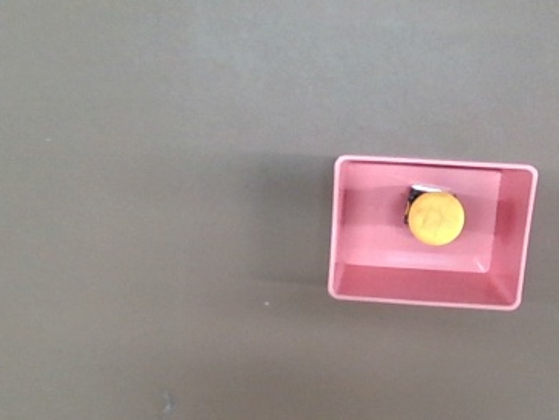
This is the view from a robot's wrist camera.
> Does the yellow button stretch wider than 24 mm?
yes
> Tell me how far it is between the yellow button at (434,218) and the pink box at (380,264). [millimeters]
I get 103 mm.
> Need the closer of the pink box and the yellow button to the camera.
The yellow button.
